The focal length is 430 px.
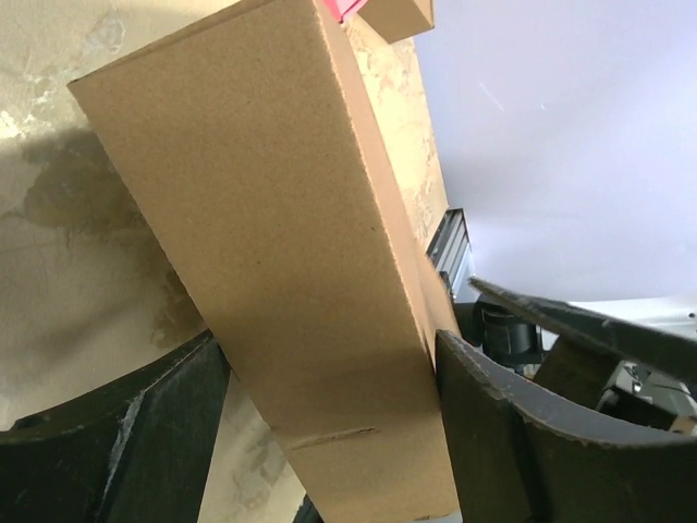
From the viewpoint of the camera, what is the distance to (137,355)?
0.212m

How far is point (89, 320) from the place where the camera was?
0.191 meters

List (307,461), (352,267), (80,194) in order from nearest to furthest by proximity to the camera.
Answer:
(352,267) < (307,461) < (80,194)

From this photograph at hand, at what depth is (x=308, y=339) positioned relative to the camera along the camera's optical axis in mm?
125

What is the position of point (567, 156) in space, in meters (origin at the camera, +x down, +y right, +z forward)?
(-0.180, 0.352, 0.698)

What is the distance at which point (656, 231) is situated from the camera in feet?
2.318

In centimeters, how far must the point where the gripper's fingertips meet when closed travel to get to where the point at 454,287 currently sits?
60.7

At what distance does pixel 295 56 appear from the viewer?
9.3 centimetres

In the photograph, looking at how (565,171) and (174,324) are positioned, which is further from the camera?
(565,171)

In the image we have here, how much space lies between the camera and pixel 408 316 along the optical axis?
12.2 cm

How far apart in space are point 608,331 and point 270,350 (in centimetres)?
17.8

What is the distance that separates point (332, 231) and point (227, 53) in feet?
0.155

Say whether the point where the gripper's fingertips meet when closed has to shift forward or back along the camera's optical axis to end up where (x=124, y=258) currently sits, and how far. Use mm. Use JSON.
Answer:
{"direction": "forward", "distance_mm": 60}

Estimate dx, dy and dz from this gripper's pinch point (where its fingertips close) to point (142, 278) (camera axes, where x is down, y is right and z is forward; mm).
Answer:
(-18, -101, 68)

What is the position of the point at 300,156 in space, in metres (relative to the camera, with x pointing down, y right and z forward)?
(-0.026, -0.013, 0.102)

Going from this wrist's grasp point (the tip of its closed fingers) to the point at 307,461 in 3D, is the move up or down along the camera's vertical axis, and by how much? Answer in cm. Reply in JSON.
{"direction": "down", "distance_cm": 4.5}

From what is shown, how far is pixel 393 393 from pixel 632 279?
79.8cm

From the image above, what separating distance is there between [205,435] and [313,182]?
76 mm

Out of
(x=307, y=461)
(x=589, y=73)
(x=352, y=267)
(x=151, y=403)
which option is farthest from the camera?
(x=589, y=73)

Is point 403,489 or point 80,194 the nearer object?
point 403,489

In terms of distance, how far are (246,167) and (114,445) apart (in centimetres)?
6.5

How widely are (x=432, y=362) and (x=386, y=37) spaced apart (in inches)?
19.95

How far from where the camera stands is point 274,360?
0.129 meters

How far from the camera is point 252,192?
10.6cm

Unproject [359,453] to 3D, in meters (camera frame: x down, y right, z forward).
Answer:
(0.065, 0.002, 0.147)

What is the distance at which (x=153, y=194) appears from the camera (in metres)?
0.107

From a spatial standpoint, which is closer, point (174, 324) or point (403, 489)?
point (403, 489)
